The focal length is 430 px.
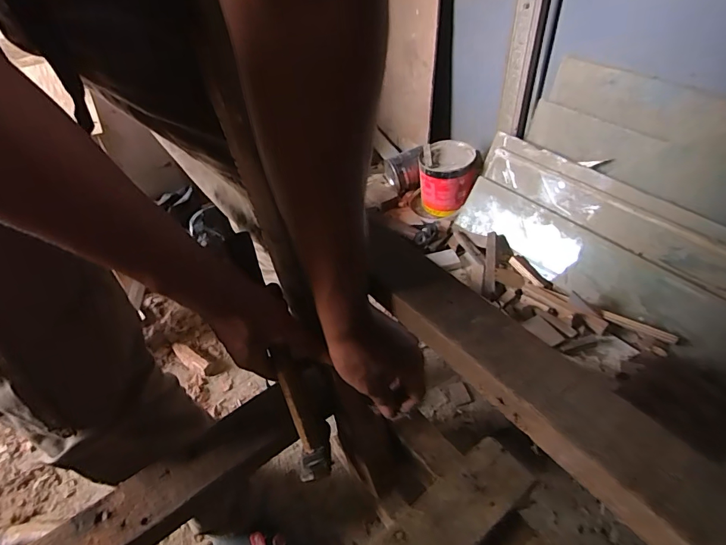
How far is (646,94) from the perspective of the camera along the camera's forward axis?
0.910 metres

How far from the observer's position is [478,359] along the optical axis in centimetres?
28.9

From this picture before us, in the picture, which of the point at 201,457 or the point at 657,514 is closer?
the point at 657,514

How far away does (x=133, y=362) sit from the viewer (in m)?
0.422

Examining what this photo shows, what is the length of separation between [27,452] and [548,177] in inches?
49.63

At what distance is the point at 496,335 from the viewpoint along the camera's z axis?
299 mm

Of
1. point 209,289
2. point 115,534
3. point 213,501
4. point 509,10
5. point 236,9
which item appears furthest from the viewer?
point 509,10

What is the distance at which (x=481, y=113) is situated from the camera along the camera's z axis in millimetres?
1206

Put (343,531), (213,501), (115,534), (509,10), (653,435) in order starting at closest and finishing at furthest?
(653,435)
(115,534)
(213,501)
(343,531)
(509,10)

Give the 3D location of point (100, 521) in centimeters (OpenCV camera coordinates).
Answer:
(-24.2, 23.0, 39.7)

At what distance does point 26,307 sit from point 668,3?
1156 millimetres

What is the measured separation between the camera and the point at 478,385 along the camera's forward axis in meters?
0.294

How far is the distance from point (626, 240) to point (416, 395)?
74.8cm

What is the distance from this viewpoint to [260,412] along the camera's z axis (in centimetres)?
46.3

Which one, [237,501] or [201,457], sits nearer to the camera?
[201,457]

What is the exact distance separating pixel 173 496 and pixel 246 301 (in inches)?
8.30

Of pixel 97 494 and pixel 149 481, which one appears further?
pixel 97 494

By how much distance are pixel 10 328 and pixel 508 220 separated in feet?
3.380

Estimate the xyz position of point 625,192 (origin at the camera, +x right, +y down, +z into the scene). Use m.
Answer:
(0.564, -0.172, 0.927)

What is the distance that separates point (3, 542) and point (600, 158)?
1.345m

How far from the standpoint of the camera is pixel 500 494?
388mm

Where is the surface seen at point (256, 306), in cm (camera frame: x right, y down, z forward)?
(-9.2, 2.9, 37.0)

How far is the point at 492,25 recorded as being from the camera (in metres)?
1.079
